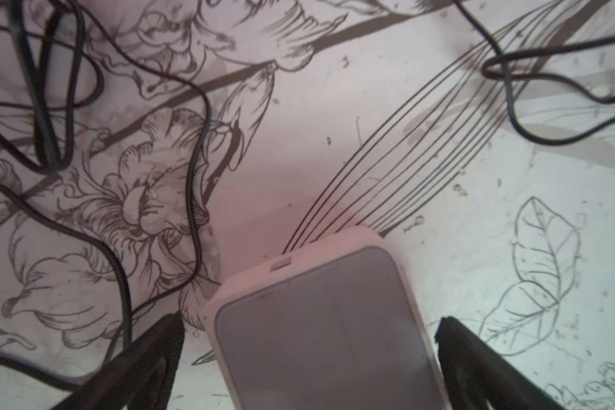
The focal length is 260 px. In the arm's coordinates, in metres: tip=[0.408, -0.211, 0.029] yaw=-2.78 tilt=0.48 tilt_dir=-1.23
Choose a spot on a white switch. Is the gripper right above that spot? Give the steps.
White switch: pixel (322, 338)
Going straight down, the gripper lands at: (306, 333)
Offset right in the image ≈ 0.005 m
Offset up in the image ≈ 0.001 m
Image right, in the arm's axes = (cos(yaw), sin(yaw)) = (cos(-2.78), sin(-2.78)) = (-0.935, -0.354)
Image up, in the arm's axes = (-sin(yaw), cos(yaw)) = (0.354, -0.935)
Move = offset right × image right + offset up × image up = 0.005 × (-0.935, -0.354) + 0.001 × (0.354, -0.935) = (-0.004, -0.003) m
New position = tip + move = (0.408, -0.211) + (-0.004, -0.003) = (0.404, -0.214) m
Length of the move = √((-0.004)² + (-0.003)²) = 0.005 m
Lined up (within 0.02 m)? 0.005 < 0.02, so yes
